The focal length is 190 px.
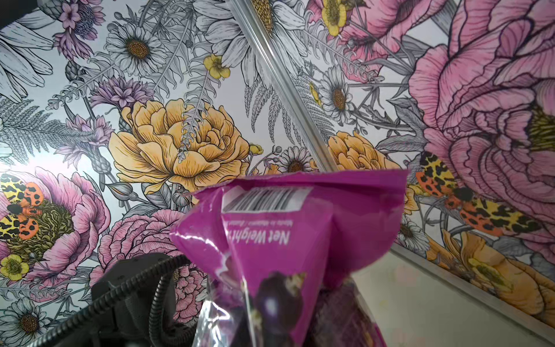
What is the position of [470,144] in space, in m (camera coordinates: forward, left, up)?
(0.257, -0.262, 0.049)

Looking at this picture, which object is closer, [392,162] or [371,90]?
[371,90]

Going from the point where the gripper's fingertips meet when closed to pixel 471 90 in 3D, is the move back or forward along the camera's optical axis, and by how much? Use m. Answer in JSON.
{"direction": "forward", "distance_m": 0.130}

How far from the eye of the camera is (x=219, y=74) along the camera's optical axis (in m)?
0.534

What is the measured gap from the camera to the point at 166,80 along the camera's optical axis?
0.506 meters

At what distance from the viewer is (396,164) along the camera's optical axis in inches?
15.59

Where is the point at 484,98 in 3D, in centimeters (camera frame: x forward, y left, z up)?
(21.9, -23.9, 9.0)

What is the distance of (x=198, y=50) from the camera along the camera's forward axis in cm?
51.3

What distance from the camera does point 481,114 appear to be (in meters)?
0.229

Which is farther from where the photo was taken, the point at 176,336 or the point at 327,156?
the point at 327,156

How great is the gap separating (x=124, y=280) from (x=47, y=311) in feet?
1.988

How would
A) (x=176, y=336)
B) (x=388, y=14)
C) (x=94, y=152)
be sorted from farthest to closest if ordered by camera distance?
1. (x=94, y=152)
2. (x=388, y=14)
3. (x=176, y=336)

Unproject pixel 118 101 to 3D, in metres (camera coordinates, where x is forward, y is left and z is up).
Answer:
(0.488, 0.385, 0.194)

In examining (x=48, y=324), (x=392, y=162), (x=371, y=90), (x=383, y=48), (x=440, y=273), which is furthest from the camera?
(x=48, y=324)

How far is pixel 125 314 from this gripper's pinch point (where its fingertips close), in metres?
0.186

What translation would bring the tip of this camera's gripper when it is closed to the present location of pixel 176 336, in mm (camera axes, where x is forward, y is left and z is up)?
(118, 104, -105)

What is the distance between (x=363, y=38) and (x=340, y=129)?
0.211 meters

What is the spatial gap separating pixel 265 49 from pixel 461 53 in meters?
0.446

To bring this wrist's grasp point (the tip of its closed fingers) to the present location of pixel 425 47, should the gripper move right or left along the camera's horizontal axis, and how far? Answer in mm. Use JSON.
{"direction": "right", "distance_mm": 190}

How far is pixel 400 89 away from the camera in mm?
296

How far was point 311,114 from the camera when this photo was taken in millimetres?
573

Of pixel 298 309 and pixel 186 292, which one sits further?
pixel 186 292

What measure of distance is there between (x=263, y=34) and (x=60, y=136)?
0.559 metres

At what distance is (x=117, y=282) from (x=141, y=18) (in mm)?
572

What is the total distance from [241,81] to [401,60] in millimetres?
401

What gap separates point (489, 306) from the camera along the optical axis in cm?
35.7

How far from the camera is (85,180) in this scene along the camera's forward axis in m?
0.496
